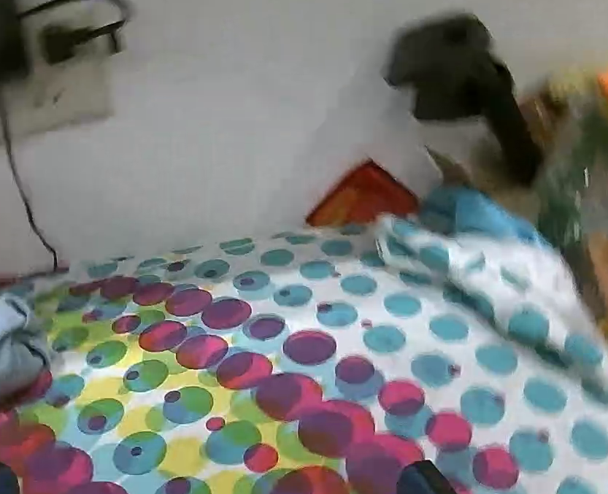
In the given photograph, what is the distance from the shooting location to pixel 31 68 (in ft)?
0.825

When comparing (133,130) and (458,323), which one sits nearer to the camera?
(458,323)

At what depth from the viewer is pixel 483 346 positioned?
0.764ft

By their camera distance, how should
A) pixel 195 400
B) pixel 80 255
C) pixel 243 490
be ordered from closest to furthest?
pixel 243 490
pixel 195 400
pixel 80 255

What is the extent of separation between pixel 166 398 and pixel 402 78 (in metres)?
0.247

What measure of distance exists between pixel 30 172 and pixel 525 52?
428 mm

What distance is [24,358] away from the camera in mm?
198

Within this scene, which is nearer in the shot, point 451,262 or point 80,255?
point 451,262

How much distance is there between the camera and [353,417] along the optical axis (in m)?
0.192

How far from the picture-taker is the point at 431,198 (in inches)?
14.95

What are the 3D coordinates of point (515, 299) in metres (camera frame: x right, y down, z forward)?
(0.120, 0.024, 0.233)

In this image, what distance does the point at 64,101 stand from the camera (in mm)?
273

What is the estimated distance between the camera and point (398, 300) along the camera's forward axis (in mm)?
273

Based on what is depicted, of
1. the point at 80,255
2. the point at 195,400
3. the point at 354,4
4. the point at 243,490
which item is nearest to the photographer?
the point at 243,490

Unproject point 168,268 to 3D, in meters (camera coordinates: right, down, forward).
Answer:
(-0.098, 0.014, 0.318)

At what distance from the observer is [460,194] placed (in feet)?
1.113

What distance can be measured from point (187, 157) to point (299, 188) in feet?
0.294

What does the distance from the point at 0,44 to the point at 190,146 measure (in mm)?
155

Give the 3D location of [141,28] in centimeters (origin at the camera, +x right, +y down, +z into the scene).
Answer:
(-10.1, -15.6, 27.2)

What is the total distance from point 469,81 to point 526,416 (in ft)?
0.695

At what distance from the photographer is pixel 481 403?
0.196 meters

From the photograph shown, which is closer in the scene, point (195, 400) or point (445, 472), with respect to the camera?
point (445, 472)
